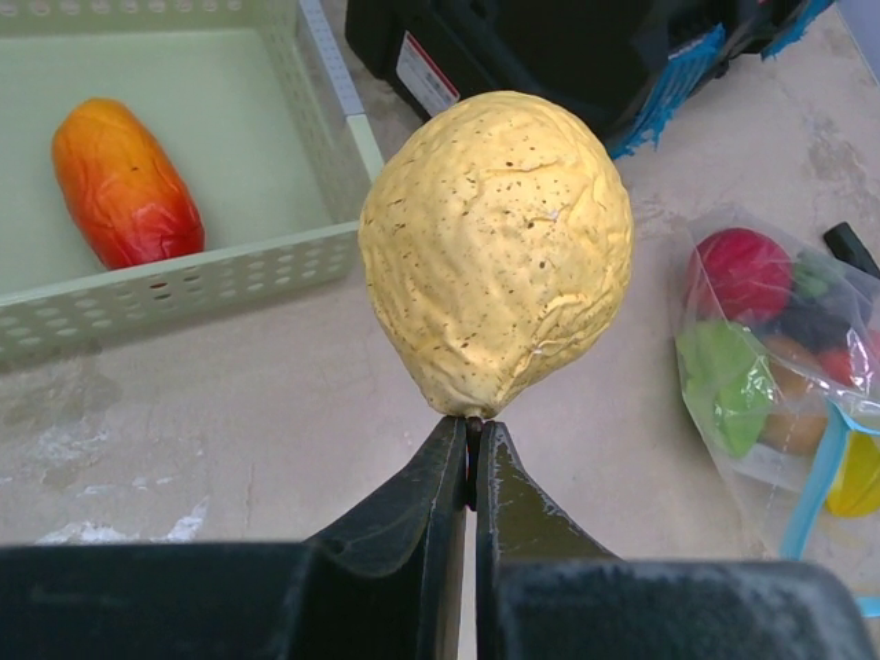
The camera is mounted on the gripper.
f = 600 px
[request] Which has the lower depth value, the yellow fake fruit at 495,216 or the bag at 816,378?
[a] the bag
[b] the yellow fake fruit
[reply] [b]
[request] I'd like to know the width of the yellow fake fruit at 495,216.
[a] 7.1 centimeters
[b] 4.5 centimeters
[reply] [a]
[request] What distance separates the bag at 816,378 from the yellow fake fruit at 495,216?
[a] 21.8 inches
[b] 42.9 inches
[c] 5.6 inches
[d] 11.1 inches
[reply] [d]
